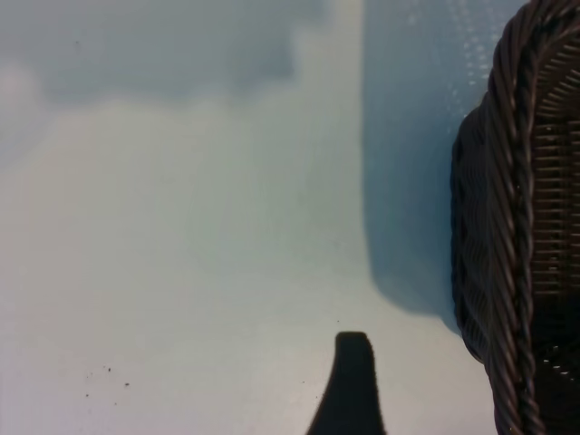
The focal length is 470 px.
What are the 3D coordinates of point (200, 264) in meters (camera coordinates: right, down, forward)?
(-0.056, 0.035, 0.278)

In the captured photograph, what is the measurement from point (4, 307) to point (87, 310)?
0.042 meters

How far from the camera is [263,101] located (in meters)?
0.283

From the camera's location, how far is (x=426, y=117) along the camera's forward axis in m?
0.304

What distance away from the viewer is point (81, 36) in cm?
26.2

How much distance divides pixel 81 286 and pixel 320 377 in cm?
15.2

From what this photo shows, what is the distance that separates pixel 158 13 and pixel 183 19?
0.014 m

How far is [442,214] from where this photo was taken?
30.8 cm

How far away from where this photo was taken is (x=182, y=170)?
0.274 meters

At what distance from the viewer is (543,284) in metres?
0.301

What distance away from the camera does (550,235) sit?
299 mm

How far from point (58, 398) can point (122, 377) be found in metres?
0.035

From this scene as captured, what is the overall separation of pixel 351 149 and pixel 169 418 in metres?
0.194

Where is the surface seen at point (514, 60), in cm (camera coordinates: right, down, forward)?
(9.2, -6.1, 19.9)

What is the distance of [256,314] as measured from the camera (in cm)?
28.6

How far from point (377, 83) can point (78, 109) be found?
0.178 metres

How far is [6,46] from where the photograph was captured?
255 mm

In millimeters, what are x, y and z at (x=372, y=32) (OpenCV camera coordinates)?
(48, -109, 296)
